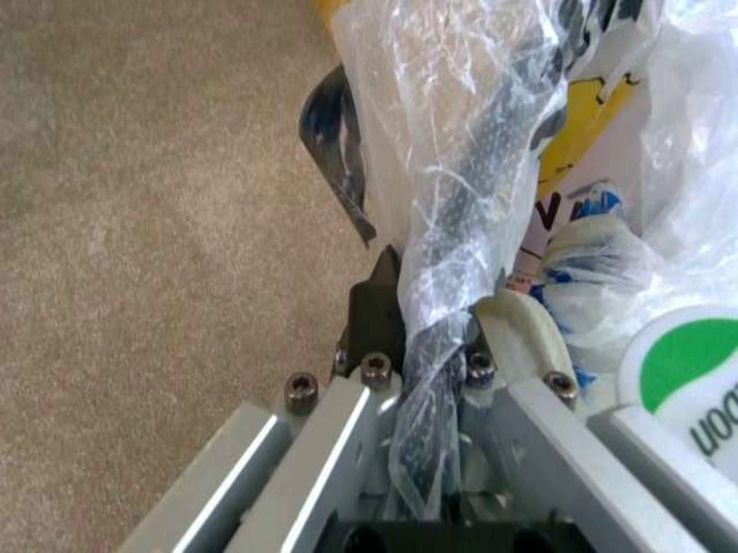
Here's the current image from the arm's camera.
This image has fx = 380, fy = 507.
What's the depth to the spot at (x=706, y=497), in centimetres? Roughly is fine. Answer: The camera is 7 centimetres from the spot at (x=706, y=497).
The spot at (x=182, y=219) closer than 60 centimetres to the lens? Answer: Yes.
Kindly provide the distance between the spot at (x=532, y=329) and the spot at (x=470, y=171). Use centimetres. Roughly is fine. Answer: About 4 centimetres, straight-line.
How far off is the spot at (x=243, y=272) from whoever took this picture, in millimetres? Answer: Close to 444 millimetres.
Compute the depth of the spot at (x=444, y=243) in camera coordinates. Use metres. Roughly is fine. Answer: It's roughly 0.10 metres from the lens.
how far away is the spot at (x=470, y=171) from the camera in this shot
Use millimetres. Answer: The spot at (x=470, y=171) sits about 103 millimetres away.
